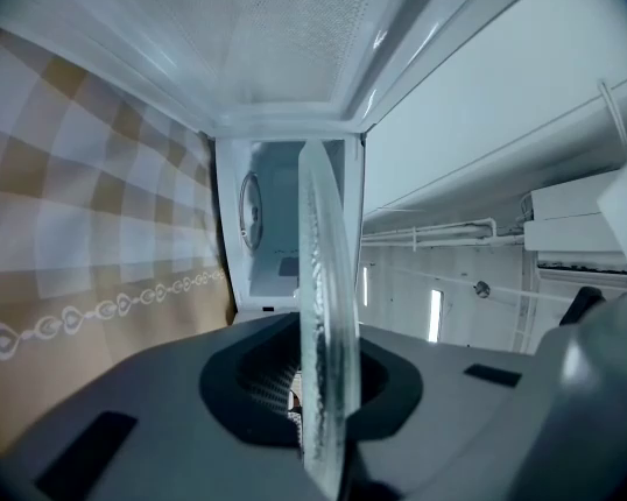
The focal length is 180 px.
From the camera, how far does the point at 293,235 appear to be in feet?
1.764

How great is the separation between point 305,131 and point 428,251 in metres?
3.762

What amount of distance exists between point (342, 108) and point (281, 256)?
0.399m

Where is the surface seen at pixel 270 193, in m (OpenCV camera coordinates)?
(-0.125, -0.164, 0.487)

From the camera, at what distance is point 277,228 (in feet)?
1.711

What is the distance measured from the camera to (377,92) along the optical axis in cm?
11.6

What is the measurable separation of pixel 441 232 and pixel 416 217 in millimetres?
876

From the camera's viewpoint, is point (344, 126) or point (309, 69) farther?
point (344, 126)

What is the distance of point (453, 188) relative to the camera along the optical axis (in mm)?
1439

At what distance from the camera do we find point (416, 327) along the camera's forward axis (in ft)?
11.017

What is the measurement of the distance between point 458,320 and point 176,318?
11.733ft

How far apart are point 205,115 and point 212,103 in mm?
30

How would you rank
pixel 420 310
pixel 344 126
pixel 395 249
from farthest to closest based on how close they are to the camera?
pixel 395 249, pixel 420 310, pixel 344 126

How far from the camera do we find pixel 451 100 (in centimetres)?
44.0

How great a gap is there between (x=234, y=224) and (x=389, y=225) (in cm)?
361.9

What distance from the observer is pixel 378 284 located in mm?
4899

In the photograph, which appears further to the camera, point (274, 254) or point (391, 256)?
point (391, 256)

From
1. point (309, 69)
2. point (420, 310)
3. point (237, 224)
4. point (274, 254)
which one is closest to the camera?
point (309, 69)

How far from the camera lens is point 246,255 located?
1.086ft

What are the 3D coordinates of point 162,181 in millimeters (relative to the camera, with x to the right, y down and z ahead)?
(-163, -71, 144)

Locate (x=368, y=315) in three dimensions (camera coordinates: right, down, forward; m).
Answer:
(1.683, 1.997, 5.164)

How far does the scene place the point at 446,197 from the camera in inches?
69.69

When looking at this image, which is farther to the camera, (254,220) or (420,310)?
(420,310)
